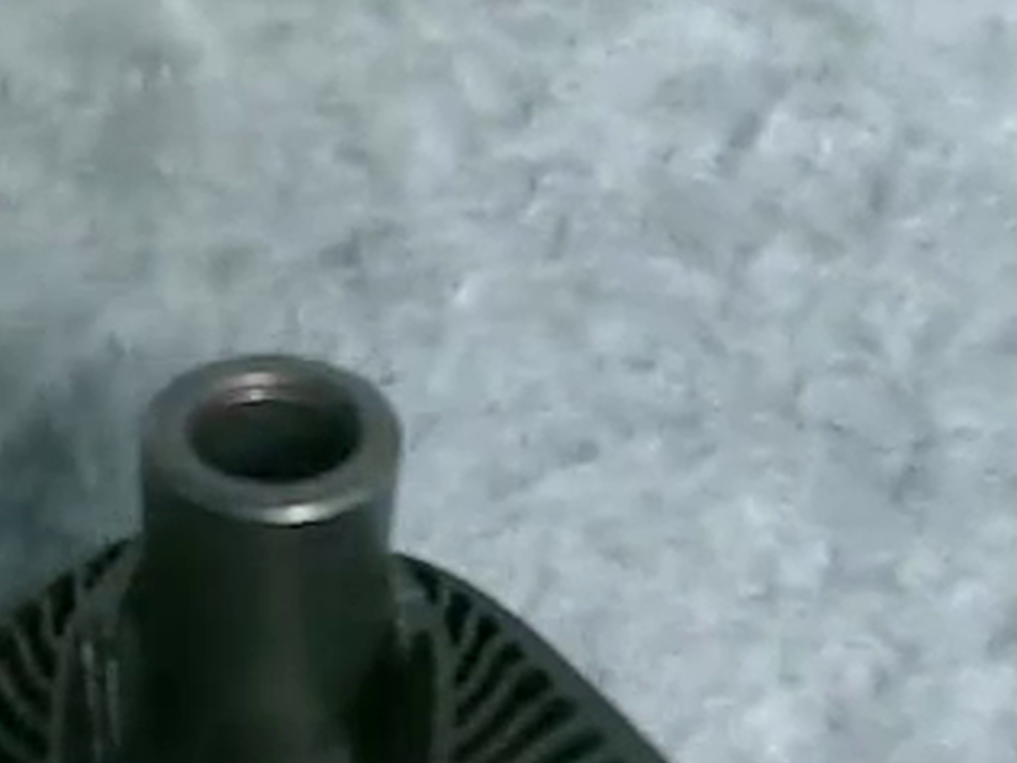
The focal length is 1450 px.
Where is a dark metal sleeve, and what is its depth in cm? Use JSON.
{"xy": [275, 539], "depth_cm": 10.5}
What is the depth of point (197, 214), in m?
0.195
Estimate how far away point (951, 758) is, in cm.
16.0
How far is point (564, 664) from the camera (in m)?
0.109
